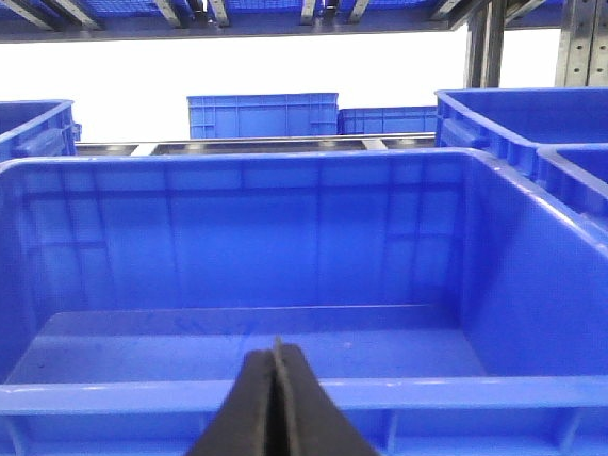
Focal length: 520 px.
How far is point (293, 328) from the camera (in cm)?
50.1
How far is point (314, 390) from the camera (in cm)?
9.2
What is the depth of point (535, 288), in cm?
35.6
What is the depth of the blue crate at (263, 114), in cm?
147.9
